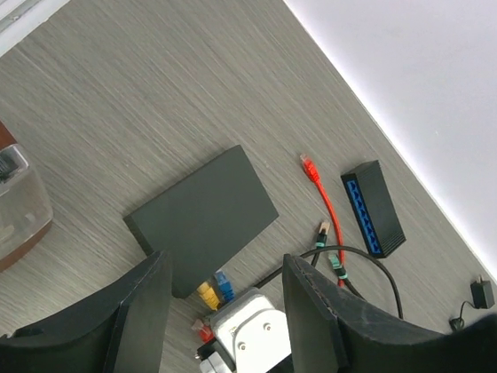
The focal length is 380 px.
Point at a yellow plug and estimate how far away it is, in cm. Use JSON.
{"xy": [205, 289], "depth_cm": 40.8}
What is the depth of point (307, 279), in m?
0.111
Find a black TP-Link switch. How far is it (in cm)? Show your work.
Pixel: (364, 182)
Edge pixels: (358, 166), (389, 253)
Span in pixels = sqrt((389 - 358)^2 + (253 - 166)^2) = 92 px
True span: about 14.2 cm
Depth = focal length * true span / span in pixels = 380 * 14.2 / 92 = 58.7 cm
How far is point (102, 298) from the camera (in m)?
0.096
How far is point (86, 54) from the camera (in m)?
0.382
